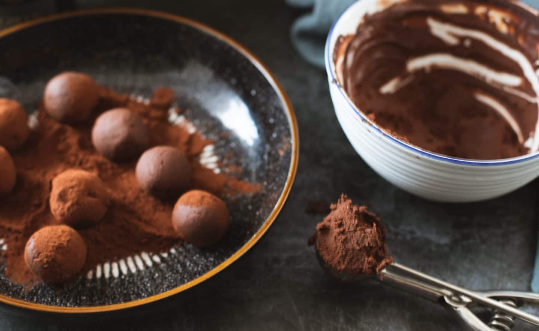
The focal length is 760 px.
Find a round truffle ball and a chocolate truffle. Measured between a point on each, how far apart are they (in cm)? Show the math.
Round truffle ball: pixel (55, 253), depth ≈ 35.8 cm
Chocolate truffle: pixel (351, 240), depth ≈ 36.3 cm
Difference in the image plane ≈ 14.0 cm
Depth difference = 36.3 − 35.8 = 0.5 cm
Distance = √(difference in the image plane² + depth difference²) = √(14.0² + 0.5²) = 14.0 cm
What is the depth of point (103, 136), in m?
0.415
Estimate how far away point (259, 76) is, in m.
0.440
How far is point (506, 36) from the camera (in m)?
0.438
